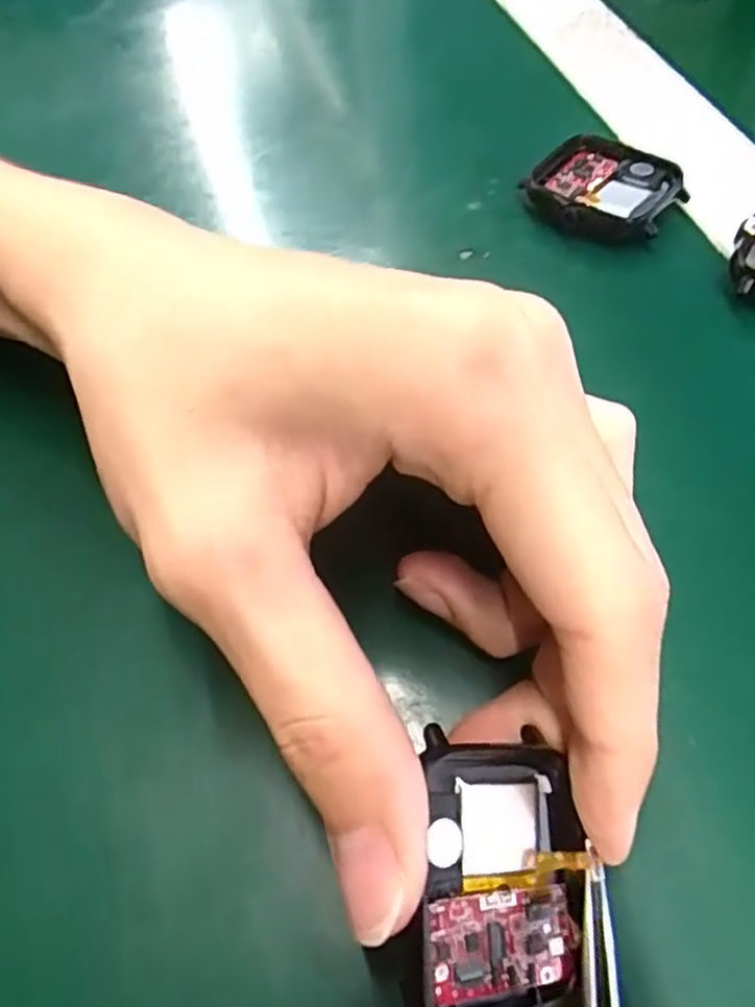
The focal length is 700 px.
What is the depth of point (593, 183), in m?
0.226
